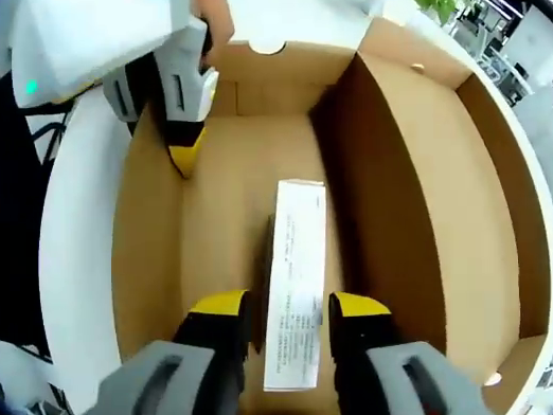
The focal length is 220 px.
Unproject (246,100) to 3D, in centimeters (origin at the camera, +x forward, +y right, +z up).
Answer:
(19.4, -2.9, 10.2)

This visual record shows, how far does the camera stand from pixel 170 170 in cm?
15.5

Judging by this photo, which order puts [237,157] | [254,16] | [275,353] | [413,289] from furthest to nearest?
[254,16]
[237,157]
[413,289]
[275,353]

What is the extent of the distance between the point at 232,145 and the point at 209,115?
0.046 metres

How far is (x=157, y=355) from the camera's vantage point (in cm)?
5.2

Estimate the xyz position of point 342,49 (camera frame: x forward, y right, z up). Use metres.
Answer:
(0.146, 0.055, 0.131)

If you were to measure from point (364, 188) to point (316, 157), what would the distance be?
6.3 cm

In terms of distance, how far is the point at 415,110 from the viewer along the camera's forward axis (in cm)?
13.1

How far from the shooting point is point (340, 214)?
0.190m

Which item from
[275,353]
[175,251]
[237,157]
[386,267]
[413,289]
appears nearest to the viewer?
[275,353]

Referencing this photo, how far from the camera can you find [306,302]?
10.0cm

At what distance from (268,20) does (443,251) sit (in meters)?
0.443

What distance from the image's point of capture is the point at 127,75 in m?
0.100

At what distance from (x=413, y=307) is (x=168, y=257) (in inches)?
6.47

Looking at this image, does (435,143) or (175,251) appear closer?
(435,143)

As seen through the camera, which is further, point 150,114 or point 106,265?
point 106,265

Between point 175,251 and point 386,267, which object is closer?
point 386,267

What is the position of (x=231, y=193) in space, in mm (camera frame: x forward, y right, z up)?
(188, -38, 12)

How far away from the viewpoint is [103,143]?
0.629ft

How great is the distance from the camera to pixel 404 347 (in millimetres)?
53

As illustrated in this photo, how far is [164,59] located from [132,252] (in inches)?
4.05

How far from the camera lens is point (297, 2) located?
0.366m

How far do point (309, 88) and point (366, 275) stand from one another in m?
0.172
